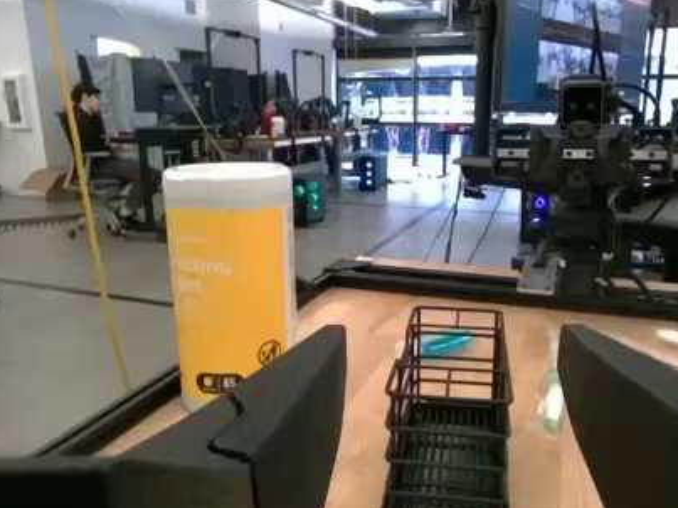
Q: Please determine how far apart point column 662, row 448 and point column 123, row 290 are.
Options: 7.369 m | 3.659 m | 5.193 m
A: 3.659 m
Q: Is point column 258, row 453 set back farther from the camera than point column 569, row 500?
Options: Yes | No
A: No
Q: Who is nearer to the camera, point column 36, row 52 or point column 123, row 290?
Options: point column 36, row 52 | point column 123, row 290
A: point column 123, row 290
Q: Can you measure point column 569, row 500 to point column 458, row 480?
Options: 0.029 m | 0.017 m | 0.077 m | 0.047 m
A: 0.077 m
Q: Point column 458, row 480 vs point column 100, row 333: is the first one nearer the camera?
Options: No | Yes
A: Yes
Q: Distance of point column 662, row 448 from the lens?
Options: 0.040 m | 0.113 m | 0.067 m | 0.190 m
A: 0.067 m
